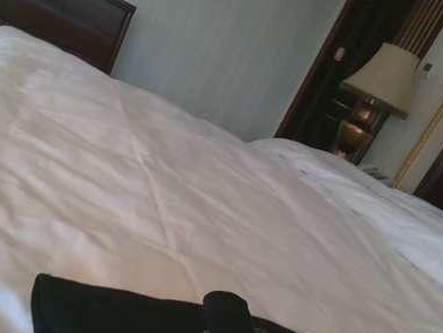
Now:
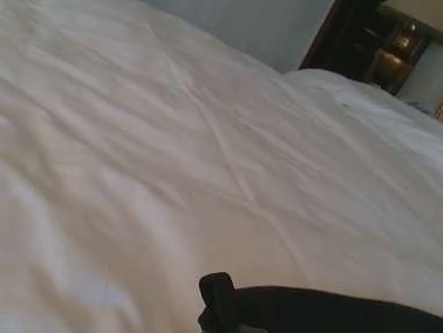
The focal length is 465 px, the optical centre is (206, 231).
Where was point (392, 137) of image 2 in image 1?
[339, 200]
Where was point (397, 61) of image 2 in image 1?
[359, 131]
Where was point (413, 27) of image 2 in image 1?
[371, 102]
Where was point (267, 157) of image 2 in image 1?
[200, 216]
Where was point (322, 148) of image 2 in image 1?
[260, 209]
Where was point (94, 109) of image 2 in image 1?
[56, 177]
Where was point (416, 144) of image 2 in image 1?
[360, 207]
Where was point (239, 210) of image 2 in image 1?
[160, 254]
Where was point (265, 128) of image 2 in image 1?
[208, 192]
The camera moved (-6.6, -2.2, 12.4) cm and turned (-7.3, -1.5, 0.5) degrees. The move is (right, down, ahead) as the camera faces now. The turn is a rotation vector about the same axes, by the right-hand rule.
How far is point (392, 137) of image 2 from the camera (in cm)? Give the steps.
Same point in image 1: (339, 200)
Lens distortion: small
With the camera's turn undone = (339, 200) rotated by (7.3, 1.5, -0.5) degrees = (354, 138)
Disparity in x = 354 − 392 = -38 px
Pixels from centre = 354 − 206 = 148 px
Depth = (focal length × move right − pixels from centre × move ahead) / disparity = (465 × (-6.6) − 148 × 12.4) / (-38) = (-3069 − 1835.2) / (-38) = -4904.2 / (-38) = 129.1 cm
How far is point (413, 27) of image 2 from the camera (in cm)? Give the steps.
Same point in image 1: (371, 102)
Lens distortion: small
With the camera's turn undone = (371, 102) rotated by (7.3, 1.5, -0.5) degrees = (391, 32)
Disparity in x = 391 − 413 = -22 px
Pixels from centre = 391 − 206 = 185 px
Depth = (focal length × move right − pixels from centre × move ahead) / disparity = (465 × (-6.6) − 185 × 12.4) / (-22) = (-3069 − 2294) / (-22) = -5363 / (-22) = 243.8 cm
